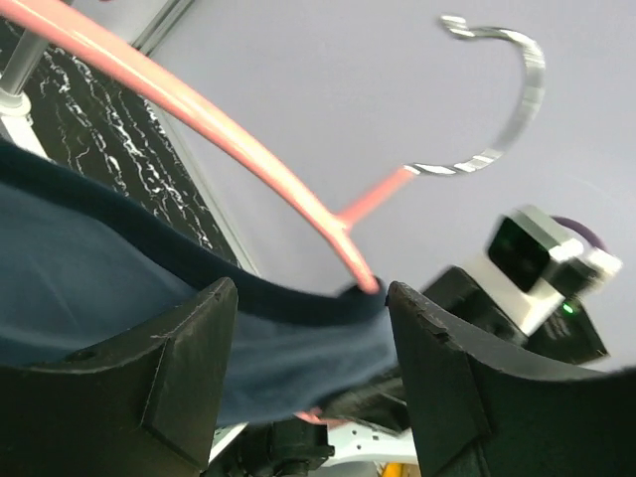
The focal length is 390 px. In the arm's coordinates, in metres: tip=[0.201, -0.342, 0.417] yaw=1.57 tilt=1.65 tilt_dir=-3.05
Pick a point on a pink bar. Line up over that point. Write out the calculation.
Pink bar: pixel (50, 19)
Spot straight below the gripper: (249, 327)
Error right in the image ~ -0.108 m
Error up in the image ~ -0.006 m, after correcting for the viewing angle (in raw pixels, the point is above the landing spot)
Image right, in the arm's axes = (cos(yaw), sin(yaw)) = (cos(1.57), sin(1.57)) = (0.001, 1.000)
Image up, in the arm's axes = (-sin(yaw), cos(yaw)) = (-1.000, 0.001)
Move = error right * image right + error up * image up = -0.108 * (0.001, 1.000) + (-0.006) * (-1.000, 0.001) = (0.006, -0.108) m
New position = tip + move = (0.201, -0.342) + (0.006, -0.108) = (0.207, -0.450) m
Length of the move = sqrt(0.006**2 + (-0.108)**2) = 0.108 m
Already lined up (within 0.02 m)? 0.108 >= 0.02, so no
